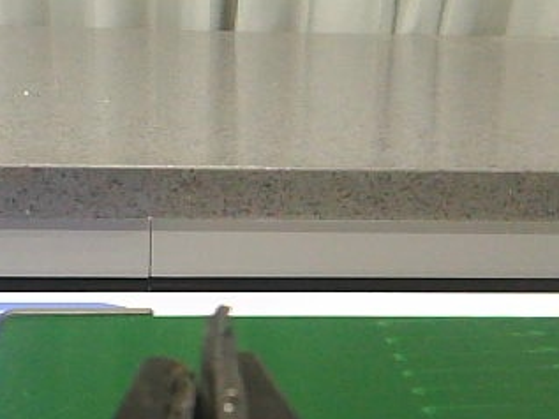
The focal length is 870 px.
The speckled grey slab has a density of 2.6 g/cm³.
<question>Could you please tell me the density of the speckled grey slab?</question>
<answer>2.6 g/cm³</answer>
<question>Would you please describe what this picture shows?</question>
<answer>A dark gripper is in front of a flat green surface, with a speckled grey slab above pale panels behind it and pale, curtain-like folds at the top.</answer>
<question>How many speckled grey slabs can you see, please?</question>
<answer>Just one.</answer>
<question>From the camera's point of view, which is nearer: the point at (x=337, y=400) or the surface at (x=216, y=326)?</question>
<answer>The surface at (x=216, y=326)</answer>
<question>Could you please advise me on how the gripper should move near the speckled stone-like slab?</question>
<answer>Approach it slowly and avoid knocking the fingers against its hard edge.</answer>
